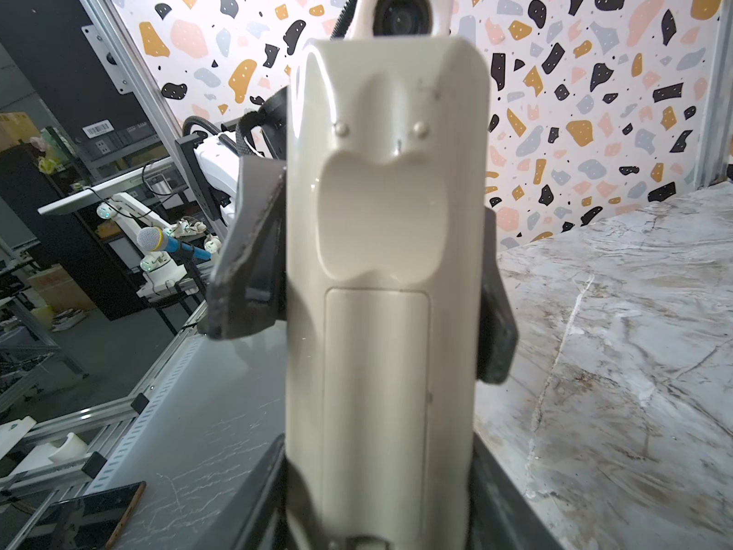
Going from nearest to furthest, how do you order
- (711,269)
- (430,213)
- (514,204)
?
(430,213) → (711,269) → (514,204)

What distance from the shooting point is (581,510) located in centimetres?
27.3

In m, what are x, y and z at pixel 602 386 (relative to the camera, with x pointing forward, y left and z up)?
(0.354, -0.275, -0.122)

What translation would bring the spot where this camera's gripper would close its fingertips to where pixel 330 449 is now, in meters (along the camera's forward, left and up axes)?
(-0.024, 0.010, 0.013)

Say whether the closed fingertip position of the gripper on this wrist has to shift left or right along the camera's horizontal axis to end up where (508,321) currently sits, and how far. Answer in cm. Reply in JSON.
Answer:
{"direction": "right", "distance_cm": 3.4}

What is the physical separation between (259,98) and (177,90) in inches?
6.08

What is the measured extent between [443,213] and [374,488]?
59mm

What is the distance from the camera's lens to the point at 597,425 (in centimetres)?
32.3

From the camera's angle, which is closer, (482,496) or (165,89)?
(482,496)

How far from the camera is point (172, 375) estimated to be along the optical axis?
0.689 metres

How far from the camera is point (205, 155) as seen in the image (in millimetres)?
372

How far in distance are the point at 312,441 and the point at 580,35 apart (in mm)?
760

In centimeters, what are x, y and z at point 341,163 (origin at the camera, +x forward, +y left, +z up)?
(6.7, 0.5, 2.3)

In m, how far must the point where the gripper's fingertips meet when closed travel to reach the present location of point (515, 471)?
0.303

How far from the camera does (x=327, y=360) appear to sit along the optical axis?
0.070 m

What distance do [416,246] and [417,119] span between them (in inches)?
0.99

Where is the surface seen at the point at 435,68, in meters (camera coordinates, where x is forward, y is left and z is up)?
(0.065, -0.015, 0.041)

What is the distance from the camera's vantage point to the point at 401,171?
66 millimetres

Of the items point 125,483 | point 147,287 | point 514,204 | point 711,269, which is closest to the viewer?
point 711,269

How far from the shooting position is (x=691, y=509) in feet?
0.819

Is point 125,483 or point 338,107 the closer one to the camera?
point 338,107

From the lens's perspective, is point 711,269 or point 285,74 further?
point 285,74

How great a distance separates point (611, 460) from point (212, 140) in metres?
0.557

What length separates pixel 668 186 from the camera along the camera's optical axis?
65.3cm

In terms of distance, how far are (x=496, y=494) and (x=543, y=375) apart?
38.6 cm

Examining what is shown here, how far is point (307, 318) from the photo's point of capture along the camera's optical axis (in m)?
0.071

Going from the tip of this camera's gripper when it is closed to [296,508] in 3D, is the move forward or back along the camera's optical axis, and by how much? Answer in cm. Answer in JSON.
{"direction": "back", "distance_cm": 1.8}
